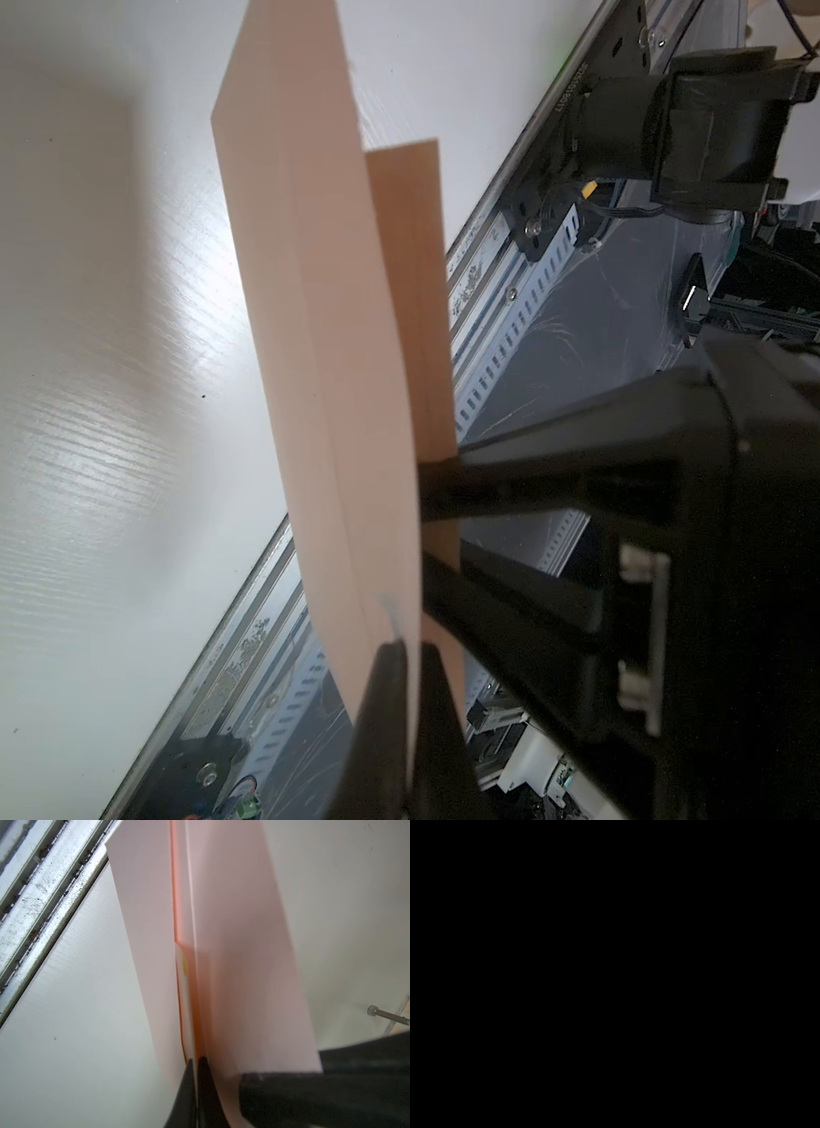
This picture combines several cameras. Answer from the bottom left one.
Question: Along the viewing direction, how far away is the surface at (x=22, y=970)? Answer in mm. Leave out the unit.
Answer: 170

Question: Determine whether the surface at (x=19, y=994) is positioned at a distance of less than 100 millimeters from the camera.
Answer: no

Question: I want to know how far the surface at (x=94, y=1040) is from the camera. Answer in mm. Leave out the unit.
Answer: 212

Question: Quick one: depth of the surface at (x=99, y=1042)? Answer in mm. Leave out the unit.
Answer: 215

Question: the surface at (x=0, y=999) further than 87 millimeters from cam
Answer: yes

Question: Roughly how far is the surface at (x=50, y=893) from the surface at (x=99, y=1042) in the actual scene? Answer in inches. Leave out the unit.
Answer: 6.7

